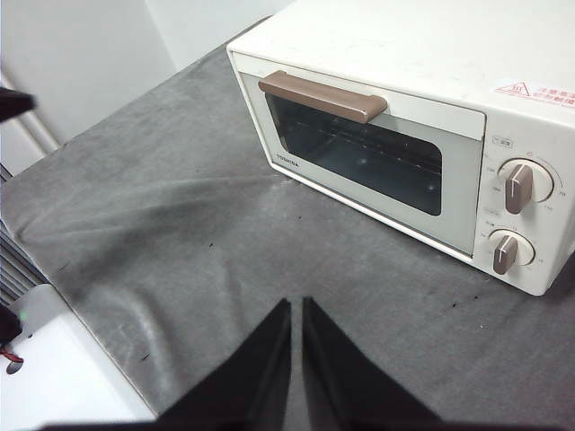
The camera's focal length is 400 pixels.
<question>Distance of pixel column 494, row 258 from the lens?
(A) 32.9 cm (B) 10.0 cm (C) 18.1 cm</question>
<answer>A</answer>
<question>Estimate the true distance between pixel column 494, row 258 and pixel column 200, row 282.
(A) 64.0 cm (B) 31.8 cm</question>
<answer>B</answer>
<question>Tell me if pixel column 521, row 201 is beyond 20 cm from the camera.
(A) Yes (B) No</question>
<answer>A</answer>
<question>Could you check if pixel column 200, row 282 is closer to the camera than 62 cm?
(A) No (B) Yes</question>
<answer>B</answer>
<question>distance from camera to pixel column 222, row 294?
(A) 97.0 cm (B) 46.5 cm</question>
<answer>B</answer>
